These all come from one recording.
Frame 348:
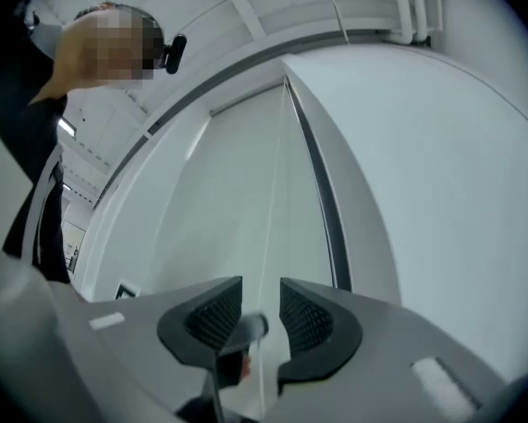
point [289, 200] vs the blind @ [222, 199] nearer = Point [289, 200]
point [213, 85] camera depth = 40.1 inches
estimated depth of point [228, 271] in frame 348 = 14.5 inches
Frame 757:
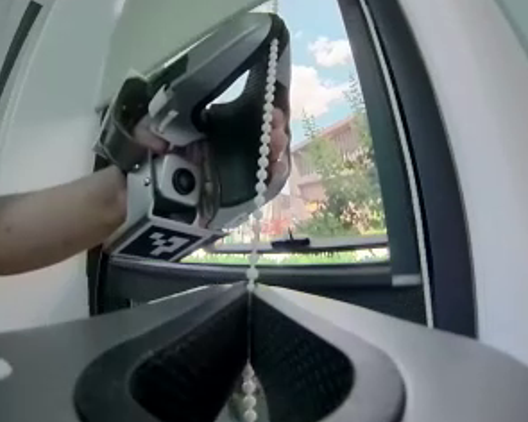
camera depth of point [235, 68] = 5.9 inches
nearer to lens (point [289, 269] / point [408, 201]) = Point [408, 201]
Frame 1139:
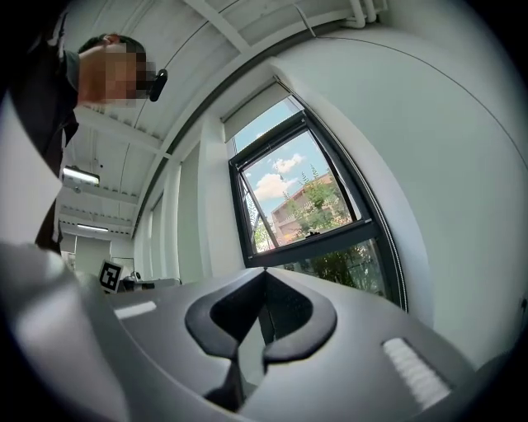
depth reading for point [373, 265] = 18.8 inches
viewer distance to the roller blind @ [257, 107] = 36.3 inches
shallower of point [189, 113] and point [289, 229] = Point [289, 229]
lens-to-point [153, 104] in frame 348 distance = 45.5 inches
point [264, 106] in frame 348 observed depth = 30.2 inches
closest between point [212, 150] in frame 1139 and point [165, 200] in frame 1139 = Point [212, 150] in frame 1139
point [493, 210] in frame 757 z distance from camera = 8.2 inches
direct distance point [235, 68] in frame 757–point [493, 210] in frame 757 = 9.9 inches
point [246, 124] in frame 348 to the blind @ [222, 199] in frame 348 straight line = 20.1 inches
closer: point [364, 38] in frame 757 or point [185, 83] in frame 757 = Point [185, 83] in frame 757
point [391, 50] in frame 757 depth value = 10.5 inches
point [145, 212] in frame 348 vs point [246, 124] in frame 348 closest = Point [145, 212] in frame 348
